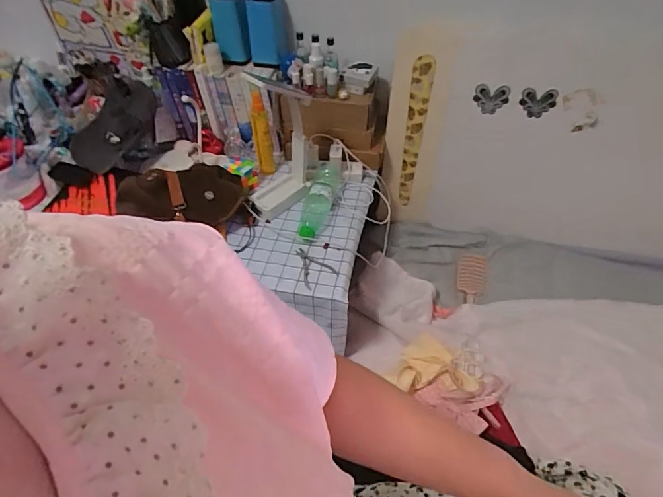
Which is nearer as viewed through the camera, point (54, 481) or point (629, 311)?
point (54, 481)

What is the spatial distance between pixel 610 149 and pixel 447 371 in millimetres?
667

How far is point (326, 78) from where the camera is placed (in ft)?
3.348

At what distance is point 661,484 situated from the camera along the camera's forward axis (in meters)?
0.841

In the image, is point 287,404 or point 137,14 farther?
point 137,14

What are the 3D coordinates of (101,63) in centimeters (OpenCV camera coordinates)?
(-63.0, -50.8, 115.8)

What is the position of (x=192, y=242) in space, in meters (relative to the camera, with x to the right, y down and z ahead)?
(-0.080, -0.004, 0.245)

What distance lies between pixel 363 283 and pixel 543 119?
593mm

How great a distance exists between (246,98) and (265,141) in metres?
0.109

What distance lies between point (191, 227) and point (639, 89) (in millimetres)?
1033

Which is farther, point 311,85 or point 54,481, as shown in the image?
point 311,85

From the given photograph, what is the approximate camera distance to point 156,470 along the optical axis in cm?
16.8

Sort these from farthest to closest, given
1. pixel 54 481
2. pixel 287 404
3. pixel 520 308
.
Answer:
pixel 520 308 → pixel 287 404 → pixel 54 481

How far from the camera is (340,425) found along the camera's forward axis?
37.0 cm

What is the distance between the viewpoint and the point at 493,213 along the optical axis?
1306mm

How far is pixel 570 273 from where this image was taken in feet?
3.771

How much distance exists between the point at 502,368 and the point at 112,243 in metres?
0.969

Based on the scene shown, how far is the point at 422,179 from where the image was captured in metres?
1.303

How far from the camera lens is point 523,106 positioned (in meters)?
0.997

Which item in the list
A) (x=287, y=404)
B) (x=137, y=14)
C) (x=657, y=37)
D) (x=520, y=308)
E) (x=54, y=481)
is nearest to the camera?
(x=54, y=481)

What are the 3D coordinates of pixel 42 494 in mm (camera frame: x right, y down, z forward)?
(-103, 88, 151)

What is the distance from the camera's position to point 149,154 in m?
1.077

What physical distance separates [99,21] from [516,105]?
1059 mm
